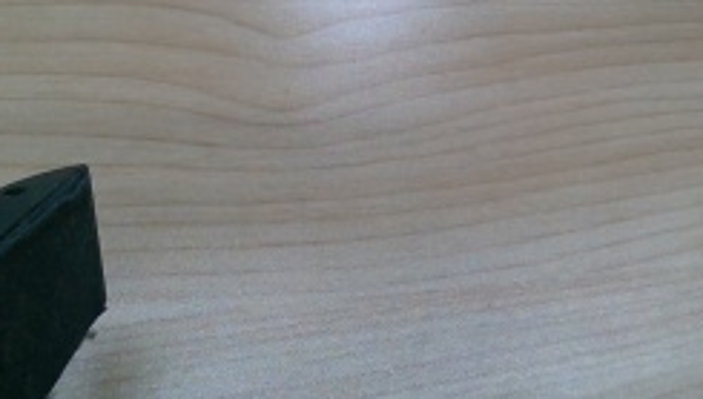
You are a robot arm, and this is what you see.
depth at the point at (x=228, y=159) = 13.3cm
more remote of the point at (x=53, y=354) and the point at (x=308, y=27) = The point at (x=308, y=27)
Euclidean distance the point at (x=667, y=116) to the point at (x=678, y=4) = 5.4cm
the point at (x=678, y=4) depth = 19.6cm
